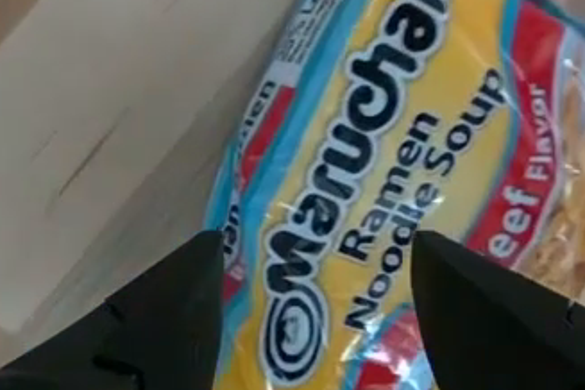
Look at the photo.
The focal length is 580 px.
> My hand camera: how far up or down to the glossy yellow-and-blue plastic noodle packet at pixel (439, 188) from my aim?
It's 0.1 inches up.
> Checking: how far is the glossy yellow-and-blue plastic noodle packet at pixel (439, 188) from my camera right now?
I'd estimate 5.3 inches.
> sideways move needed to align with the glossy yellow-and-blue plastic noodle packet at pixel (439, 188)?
For the glossy yellow-and-blue plastic noodle packet at pixel (439, 188): 1.2 inches to the right.
